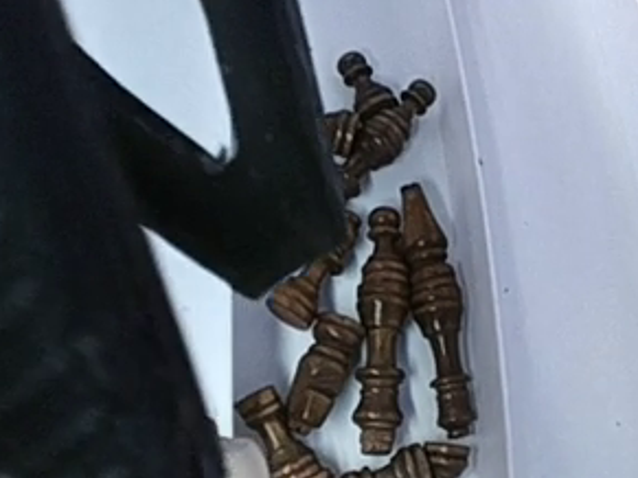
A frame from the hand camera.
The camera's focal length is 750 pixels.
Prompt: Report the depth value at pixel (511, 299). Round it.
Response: About 26 centimetres

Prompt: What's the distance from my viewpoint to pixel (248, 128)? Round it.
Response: About 8 centimetres

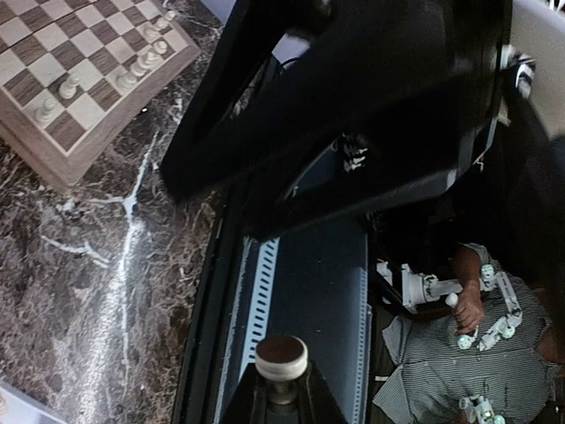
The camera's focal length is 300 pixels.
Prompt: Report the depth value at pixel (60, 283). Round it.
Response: About 21 centimetres

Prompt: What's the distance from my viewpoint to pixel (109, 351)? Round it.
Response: About 23 centimetres

